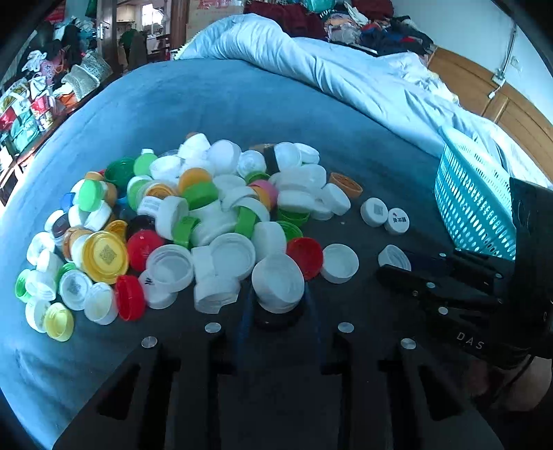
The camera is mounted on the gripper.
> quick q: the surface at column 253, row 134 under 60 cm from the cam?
yep
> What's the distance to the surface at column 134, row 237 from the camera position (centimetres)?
12.6
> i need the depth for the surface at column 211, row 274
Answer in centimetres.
12.3
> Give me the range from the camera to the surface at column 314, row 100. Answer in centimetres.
45.5
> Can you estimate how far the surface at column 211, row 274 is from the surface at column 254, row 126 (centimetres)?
27.2
